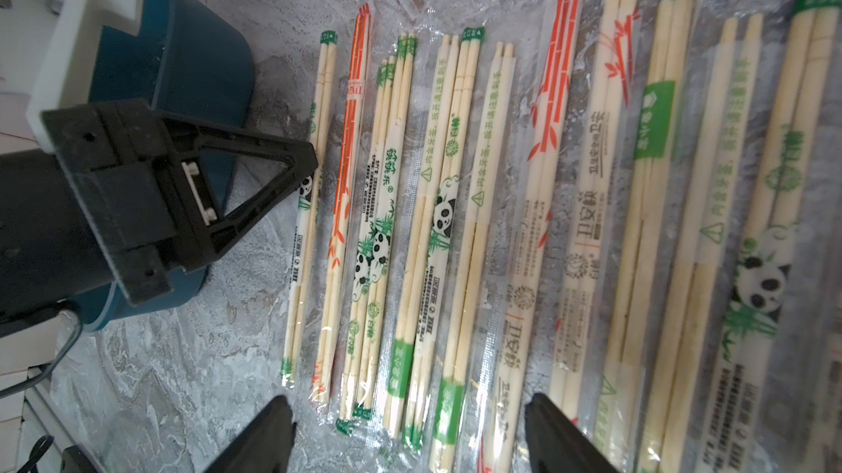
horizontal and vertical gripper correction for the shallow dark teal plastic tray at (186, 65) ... 15 cm left; 9 cm up.
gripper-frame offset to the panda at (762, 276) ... 11 cm right; 3 cm up; 3 cm forward.
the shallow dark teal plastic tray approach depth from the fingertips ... 16 cm.
